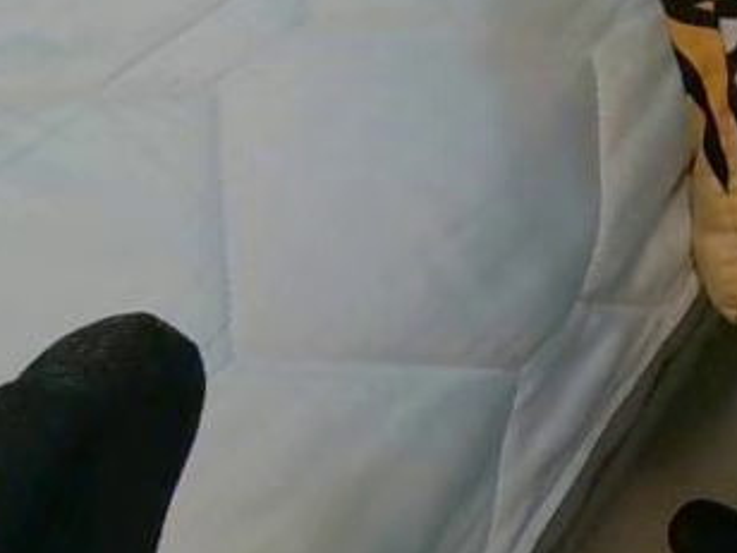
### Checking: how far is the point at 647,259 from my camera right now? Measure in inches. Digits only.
12.5

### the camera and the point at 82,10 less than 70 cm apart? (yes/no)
Yes.

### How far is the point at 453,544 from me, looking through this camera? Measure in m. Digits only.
0.274

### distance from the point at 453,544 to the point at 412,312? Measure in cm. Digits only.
6.8

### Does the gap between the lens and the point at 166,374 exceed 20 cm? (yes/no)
No.

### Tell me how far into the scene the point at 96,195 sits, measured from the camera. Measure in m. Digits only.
0.267

